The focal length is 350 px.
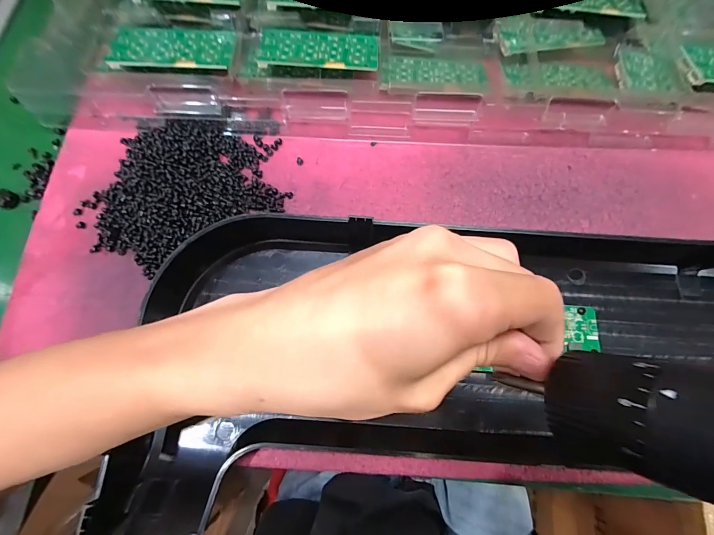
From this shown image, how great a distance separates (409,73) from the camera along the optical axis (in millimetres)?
297

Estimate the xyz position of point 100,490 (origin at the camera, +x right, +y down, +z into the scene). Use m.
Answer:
(-0.130, 0.113, 0.177)

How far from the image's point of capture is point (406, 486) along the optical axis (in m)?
0.392

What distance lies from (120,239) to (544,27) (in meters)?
0.389

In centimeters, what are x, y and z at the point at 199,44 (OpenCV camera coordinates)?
(-12.8, -18.1, 28.4)

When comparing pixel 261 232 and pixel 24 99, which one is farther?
pixel 24 99

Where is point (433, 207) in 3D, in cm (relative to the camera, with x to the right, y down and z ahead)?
(6.0, -4.7, 27.3)

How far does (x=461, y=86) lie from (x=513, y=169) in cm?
8.2

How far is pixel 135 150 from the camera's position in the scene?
0.273 metres

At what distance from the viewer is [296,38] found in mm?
285

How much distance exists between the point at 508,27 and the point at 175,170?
0.989 feet

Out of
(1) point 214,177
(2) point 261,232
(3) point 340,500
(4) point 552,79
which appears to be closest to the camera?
(2) point 261,232

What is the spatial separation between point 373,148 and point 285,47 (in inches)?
4.13

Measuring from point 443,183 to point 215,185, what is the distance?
0.585ft

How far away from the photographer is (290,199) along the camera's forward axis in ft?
0.898

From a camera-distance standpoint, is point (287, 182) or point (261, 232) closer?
point (261, 232)

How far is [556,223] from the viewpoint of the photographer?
0.271 metres

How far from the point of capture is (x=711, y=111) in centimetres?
27.8

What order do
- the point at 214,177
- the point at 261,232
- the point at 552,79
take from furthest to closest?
the point at 552,79
the point at 214,177
the point at 261,232

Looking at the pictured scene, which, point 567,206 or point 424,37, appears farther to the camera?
point 424,37

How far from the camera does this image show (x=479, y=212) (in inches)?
10.76

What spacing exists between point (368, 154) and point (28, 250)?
0.864 feet

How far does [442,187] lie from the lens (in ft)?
0.912
